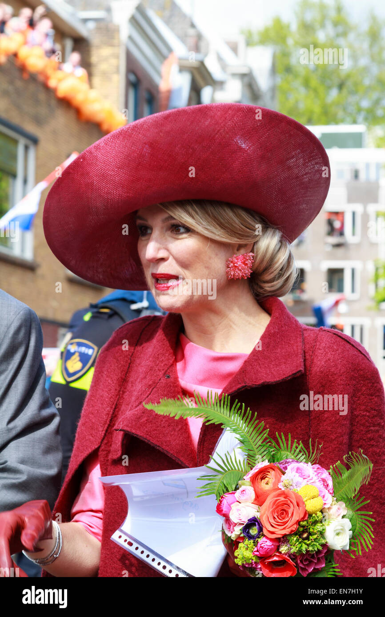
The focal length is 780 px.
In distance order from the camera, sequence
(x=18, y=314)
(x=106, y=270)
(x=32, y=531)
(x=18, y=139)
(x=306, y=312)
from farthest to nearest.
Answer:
(x=306, y=312) > (x=18, y=139) > (x=106, y=270) > (x=18, y=314) > (x=32, y=531)

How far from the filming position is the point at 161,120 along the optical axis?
7.05ft

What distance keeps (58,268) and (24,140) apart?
233 cm

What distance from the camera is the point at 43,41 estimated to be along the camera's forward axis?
512 inches

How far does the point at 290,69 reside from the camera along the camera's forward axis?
118 ft

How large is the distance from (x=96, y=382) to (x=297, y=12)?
35529 mm

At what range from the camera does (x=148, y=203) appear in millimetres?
2283

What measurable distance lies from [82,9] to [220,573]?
20594mm

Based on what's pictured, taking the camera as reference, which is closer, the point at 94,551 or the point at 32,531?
the point at 32,531

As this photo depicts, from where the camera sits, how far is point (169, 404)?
1.81 meters

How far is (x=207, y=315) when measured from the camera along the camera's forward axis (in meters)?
2.37

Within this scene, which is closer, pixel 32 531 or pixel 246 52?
pixel 32 531

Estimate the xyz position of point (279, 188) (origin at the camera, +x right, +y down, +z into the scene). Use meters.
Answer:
(0.26, -0.36, 2.35)

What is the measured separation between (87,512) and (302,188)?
117 centimetres

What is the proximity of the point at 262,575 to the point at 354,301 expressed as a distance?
34374 mm

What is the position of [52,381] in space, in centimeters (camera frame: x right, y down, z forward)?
(-67, 35, 377)

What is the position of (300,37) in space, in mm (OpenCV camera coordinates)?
(4878, -12230, 35312)

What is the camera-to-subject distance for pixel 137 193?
7.45 ft

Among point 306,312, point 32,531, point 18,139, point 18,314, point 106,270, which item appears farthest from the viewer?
point 306,312

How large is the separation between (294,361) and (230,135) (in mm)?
654

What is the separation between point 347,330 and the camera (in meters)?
34.1

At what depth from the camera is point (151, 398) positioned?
7.30 feet

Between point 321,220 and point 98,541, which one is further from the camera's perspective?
point 321,220
